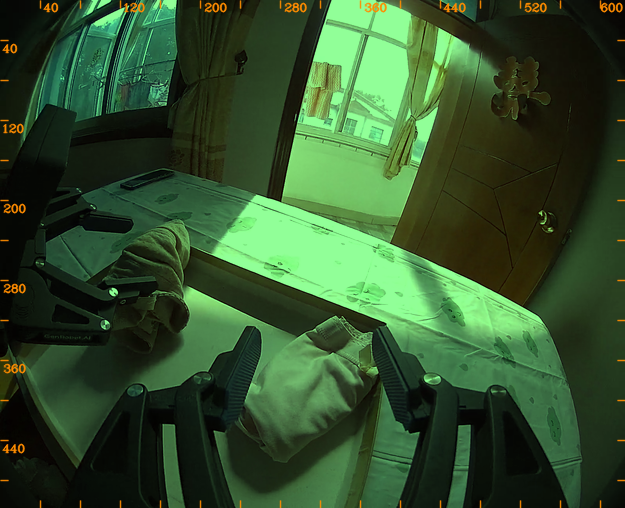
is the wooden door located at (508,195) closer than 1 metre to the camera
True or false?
True
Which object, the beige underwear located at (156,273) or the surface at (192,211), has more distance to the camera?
surface at (192,211)
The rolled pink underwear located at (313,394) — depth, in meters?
0.152
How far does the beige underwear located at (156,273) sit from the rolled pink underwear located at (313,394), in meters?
0.152
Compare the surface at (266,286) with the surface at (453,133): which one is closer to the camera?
surface at (266,286)
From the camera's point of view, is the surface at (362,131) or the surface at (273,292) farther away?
surface at (362,131)
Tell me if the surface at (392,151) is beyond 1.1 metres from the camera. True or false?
True
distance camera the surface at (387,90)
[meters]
2.034
